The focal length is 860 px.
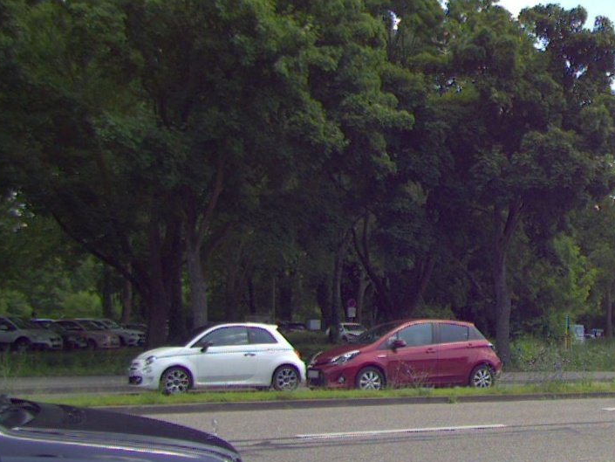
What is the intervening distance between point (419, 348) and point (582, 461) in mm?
8390

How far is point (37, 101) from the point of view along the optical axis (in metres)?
25.0

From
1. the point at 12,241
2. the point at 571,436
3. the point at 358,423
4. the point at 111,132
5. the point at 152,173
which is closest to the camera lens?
the point at 571,436

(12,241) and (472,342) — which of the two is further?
(12,241)

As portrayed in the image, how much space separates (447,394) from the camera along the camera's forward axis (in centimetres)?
1456

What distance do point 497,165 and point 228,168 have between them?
8350 mm

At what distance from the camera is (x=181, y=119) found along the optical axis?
2525 centimetres

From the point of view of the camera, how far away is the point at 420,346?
53.9ft

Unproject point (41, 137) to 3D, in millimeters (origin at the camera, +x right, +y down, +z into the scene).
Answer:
(-7952, -2672, 28914)

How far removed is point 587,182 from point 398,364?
12.3m

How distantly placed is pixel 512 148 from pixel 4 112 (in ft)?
52.5

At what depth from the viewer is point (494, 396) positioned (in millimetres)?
14527

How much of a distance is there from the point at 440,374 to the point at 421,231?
10931mm

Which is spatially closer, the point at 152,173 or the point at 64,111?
the point at 152,173

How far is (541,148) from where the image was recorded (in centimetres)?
2481

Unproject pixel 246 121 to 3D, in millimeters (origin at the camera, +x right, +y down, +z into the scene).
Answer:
(-1461, -2690, 23381)

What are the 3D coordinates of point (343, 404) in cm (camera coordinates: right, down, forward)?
(56, 257, 1329)

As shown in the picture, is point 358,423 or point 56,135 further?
point 56,135

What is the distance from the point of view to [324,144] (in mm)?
22966

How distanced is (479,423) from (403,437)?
1.63 metres

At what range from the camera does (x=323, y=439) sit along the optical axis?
978cm

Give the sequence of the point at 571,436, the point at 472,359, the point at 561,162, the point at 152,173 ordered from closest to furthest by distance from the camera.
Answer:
the point at 571,436 < the point at 472,359 < the point at 152,173 < the point at 561,162

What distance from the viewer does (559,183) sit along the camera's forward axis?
2526 cm
